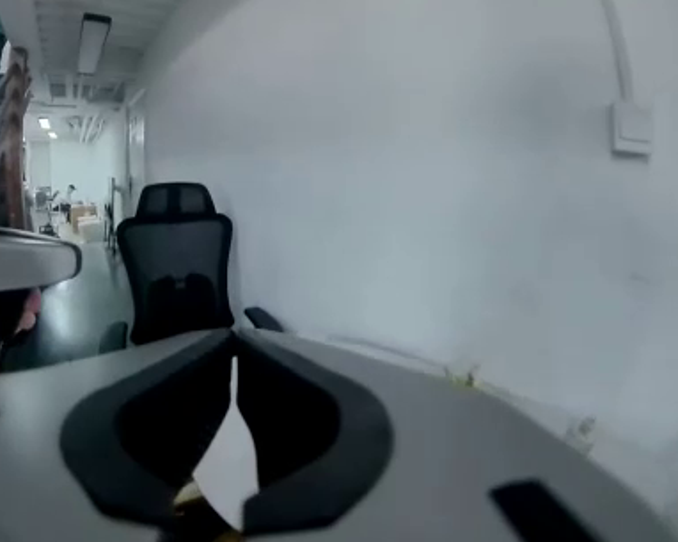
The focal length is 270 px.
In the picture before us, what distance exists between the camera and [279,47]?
799 millimetres

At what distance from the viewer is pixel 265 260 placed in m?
1.135

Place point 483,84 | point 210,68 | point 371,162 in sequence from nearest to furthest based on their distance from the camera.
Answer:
point 483,84
point 371,162
point 210,68

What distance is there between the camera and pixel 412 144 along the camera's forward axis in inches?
26.38

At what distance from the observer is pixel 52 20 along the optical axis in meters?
0.682

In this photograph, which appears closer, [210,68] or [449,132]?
[449,132]

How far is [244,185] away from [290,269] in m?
0.450

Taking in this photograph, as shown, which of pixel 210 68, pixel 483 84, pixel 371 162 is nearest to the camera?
pixel 483 84

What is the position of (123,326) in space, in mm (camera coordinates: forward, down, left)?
(802, 253, 765)

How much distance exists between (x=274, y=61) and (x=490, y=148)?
2.788 ft

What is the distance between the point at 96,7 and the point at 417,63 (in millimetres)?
2451

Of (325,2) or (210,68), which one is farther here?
(210,68)

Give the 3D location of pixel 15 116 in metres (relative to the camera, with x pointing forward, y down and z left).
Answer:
(0.881, -1.127, 2.585)

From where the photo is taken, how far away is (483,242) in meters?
0.642

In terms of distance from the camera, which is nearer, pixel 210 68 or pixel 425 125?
pixel 425 125

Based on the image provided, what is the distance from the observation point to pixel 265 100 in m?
0.918

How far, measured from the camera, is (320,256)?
37.35 inches

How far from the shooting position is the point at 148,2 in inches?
39.59

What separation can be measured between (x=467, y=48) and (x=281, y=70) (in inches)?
26.52

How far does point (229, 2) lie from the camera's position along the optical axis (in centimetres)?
86.9

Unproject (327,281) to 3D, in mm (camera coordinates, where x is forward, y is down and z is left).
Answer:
(957, 37, 39)

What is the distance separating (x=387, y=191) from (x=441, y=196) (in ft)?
0.481

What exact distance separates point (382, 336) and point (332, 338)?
0.173m
